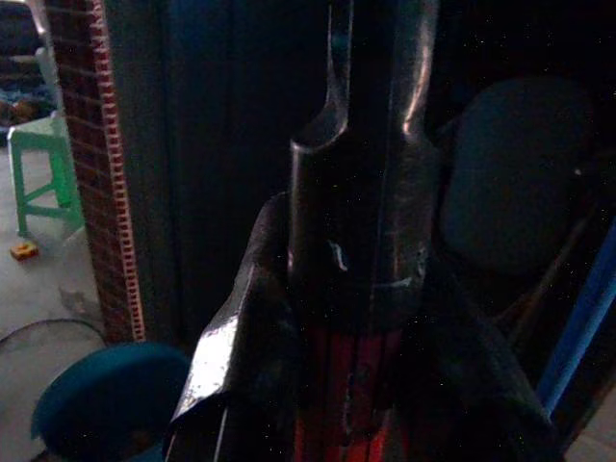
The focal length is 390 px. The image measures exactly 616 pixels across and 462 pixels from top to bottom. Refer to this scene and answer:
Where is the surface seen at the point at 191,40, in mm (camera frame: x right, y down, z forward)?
(-224, -352, 730)

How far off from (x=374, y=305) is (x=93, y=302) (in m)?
1.237

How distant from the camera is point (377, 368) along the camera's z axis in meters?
0.065

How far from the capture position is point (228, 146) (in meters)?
0.863

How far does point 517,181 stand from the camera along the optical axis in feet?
2.850

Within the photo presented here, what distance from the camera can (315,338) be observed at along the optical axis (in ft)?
0.215

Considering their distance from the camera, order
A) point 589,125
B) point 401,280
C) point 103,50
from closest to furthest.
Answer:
point 401,280, point 103,50, point 589,125

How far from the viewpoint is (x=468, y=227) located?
0.960m

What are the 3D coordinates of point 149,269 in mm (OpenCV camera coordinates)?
(-370, 92, 901)

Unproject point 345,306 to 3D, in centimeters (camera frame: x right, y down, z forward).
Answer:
(0.5, 1.2, 6.0)

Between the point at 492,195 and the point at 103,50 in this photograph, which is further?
the point at 492,195

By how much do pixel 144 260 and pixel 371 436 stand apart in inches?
35.28

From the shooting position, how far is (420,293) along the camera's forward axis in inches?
2.53

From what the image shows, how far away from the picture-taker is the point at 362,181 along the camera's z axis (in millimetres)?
56

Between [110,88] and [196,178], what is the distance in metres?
0.244

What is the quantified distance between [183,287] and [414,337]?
985 millimetres

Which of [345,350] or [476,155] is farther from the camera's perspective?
[476,155]

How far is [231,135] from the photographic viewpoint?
2.801 ft

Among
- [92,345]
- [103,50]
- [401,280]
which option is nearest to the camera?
[401,280]

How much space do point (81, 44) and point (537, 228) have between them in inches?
38.23

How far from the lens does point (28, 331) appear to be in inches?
43.12

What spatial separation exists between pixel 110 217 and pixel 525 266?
910 mm

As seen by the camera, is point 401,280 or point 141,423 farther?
point 141,423
